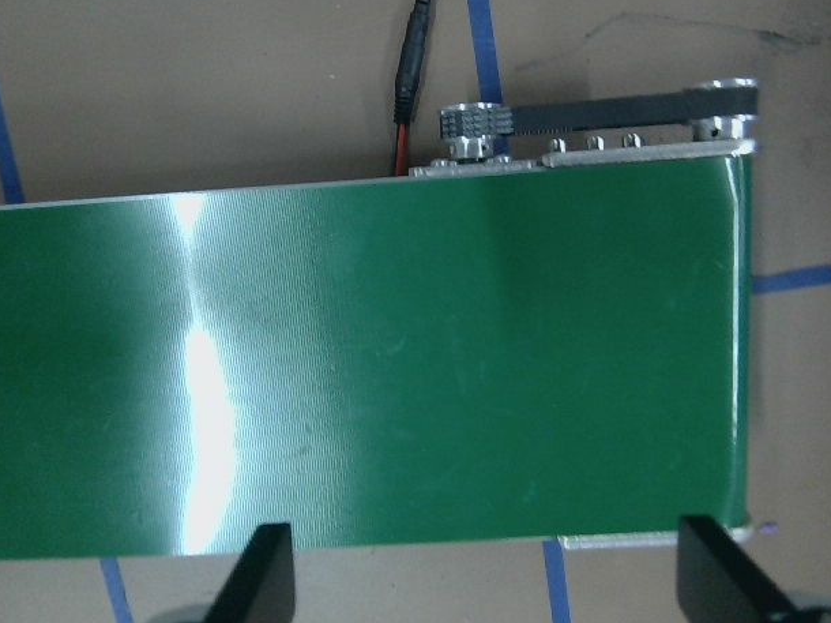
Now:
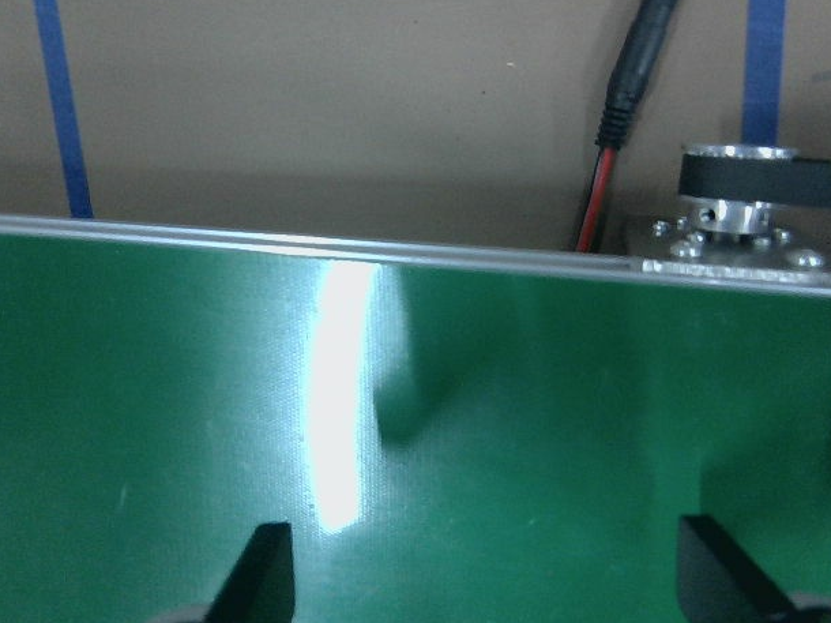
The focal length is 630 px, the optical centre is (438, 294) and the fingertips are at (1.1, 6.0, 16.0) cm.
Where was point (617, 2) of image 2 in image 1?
[392, 32]
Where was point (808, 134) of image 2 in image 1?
[520, 102]
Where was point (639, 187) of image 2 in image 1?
[426, 147]
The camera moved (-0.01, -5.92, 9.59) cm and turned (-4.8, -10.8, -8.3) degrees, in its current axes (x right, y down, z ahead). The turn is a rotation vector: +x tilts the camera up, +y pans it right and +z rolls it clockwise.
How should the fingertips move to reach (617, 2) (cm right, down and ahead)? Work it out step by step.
In image 1: (392, 32)
Lens distortion: small
Without the rotation = (392, 32) rotated by (4.8, 10.8, 8.3) degrees = (556, -31)
Disparity in x = 556 - 617 = -61 px
Pixels from centre = 556 - 438 = 118 px
Depth = (focal length * move right - pixels from centre * move ahead) / disparity = (630 * (-0.01) - 118 * 9.59) / (-61) = (-6.3 - 1131.62) / (-61) = -1137.92 / (-61) = 18.7 cm
Right of the camera = (x - centre x) * depth / focal length = (617 - 438) * 18.7 / 630 = 5.3 cm
Down from the camera = (y - centre y) * depth / focal length = (2 - 294) * 18.7 / 630 = -8.7 cm
Offset = (right, down, depth) - fingertips = (5.3, -8.7, 18.7) - (1.1, 6.0, 16.0) = (4.2, -14.7, 2.7) cm
Between the fingers? no
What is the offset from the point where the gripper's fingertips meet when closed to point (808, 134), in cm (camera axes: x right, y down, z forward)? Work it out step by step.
In image 1: (520, 102)
Lens distortion: small
Without the rotation = (520, 102) rotated by (4.8, 10.8, 8.3) degrees = (683, 56)
Disparity in x = 683 - 808 = -125 px
Pixels from centre = 683 - 438 = 245 px
Depth = (focal length * move right - pixels from centre * move ahead) / disparity = (630 * (-0.01) - 245 * 9.59) / (-125) = (-6.3 - 2349.55) / (-125) = -2355.85 / (-125) = 18.8 cm
Right of the camera = (x - centre x) * depth / focal length = (808 - 438) * 18.8 / 630 = 11.0 cm
Down from the camera = (y - centre y) * depth / focal length = (134 - 294) * 18.8 / 630 = -4.8 cm
Offset = (right, down, depth) - fingertips = (11.0, -4.8, 18.8) - (1.1, 6.0, 16.0) = (9.9, -10.8, 2.8) cm
Between the fingers? no
